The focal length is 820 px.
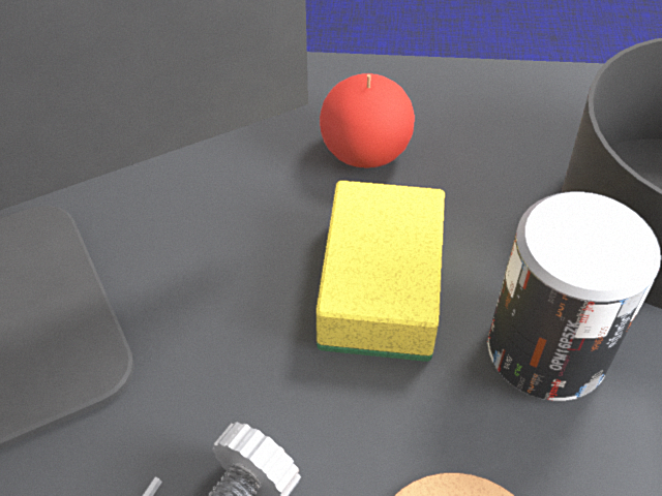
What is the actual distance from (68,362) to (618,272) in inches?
12.57

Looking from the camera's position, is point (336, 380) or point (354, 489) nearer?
point (354, 489)

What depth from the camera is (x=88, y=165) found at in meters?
0.460

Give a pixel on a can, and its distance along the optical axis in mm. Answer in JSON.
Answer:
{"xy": [570, 293], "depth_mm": 410}

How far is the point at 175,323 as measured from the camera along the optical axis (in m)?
0.526

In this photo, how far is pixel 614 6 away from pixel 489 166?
162.1 centimetres

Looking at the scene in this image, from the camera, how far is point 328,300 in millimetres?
488

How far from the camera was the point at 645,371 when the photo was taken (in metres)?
0.504

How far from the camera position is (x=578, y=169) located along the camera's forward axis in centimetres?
53.8

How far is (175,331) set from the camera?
1.714 ft

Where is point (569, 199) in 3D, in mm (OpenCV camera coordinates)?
(129, -26, 445)

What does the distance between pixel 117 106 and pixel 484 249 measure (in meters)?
0.264

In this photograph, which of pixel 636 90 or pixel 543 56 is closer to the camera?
pixel 636 90

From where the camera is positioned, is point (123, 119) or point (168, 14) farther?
point (123, 119)

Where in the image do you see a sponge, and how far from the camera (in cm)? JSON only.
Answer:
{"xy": [382, 272], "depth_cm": 50.1}

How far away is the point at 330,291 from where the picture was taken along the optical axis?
49.1 centimetres

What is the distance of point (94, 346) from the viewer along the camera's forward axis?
0.503 metres

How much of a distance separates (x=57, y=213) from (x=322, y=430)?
0.245 m

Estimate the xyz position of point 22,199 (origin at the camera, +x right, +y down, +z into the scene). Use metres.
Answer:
(-0.171, -0.027, 0.454)
